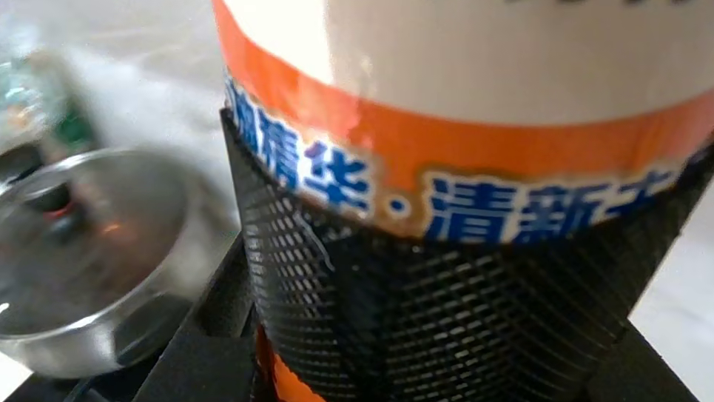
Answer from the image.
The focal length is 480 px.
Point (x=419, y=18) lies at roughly 4.2 centimeters from the camera.
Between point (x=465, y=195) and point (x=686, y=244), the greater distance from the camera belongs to point (x=686, y=244).
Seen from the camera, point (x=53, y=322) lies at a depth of 43.5 centimeters.
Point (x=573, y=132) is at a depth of 4.5 centimeters.
